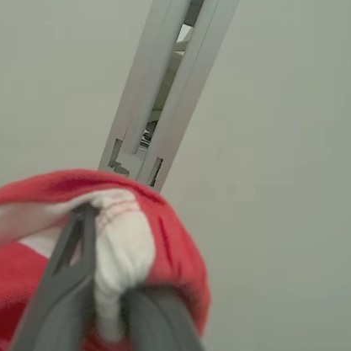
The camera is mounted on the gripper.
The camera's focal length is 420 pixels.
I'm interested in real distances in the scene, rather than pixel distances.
range the spot at pixel (x=9, y=112) to the spot at pixel (x=46, y=86): 60 millimetres
distance the spot at pixel (x=84, y=52) to the spot at pixel (x=1, y=113): 134 millimetres
real distance the spot at pixel (x=315, y=50) to the spot at pixel (x=174, y=155): 171 millimetres
camera range to the spot at pixel (x=1, y=113): 493 millimetres
the spot at pixel (x=71, y=68) depth from viewpoint: 470 millimetres
camera range to the spot at pixel (x=174, y=155): 471 millimetres
